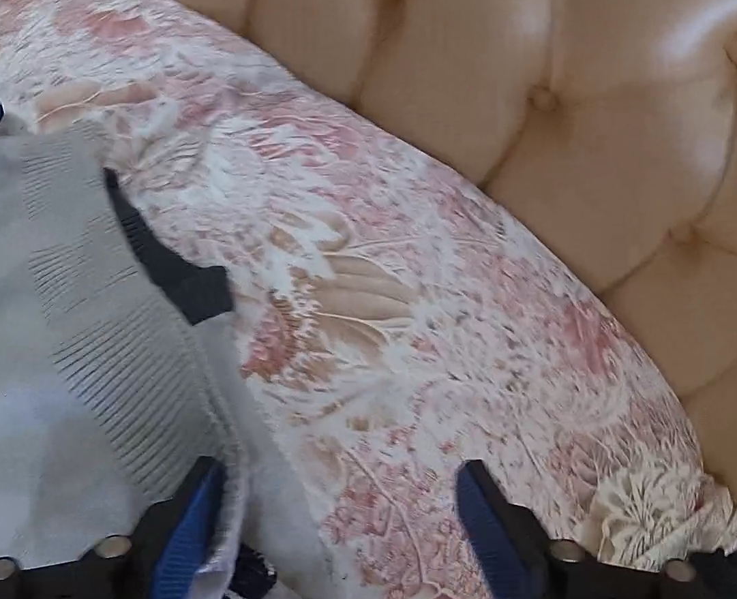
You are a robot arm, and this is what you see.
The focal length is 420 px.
Which has more distance from the camera: point (538, 583) or point (513, 404)? Point (513, 404)
How far into the scene is point (583, 345), counting from the camera? 263 mm
what is distance of point (575, 42) to the camera 202 mm
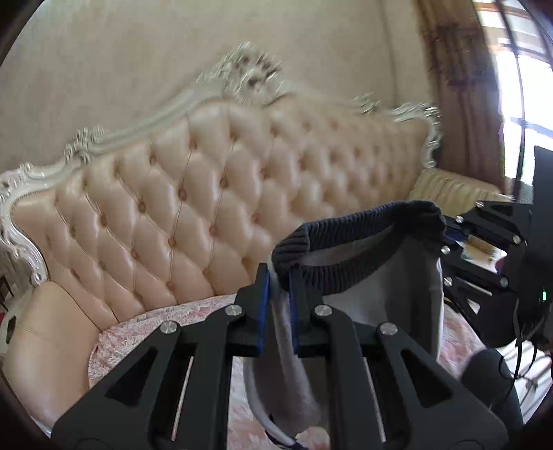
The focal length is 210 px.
Which has more distance from the camera: point (310, 295) or point (318, 136)? Point (318, 136)
How far into the scene is point (437, 135), counting from the camera? 1013 mm
what is distance of point (138, 147) to the camera 525 mm
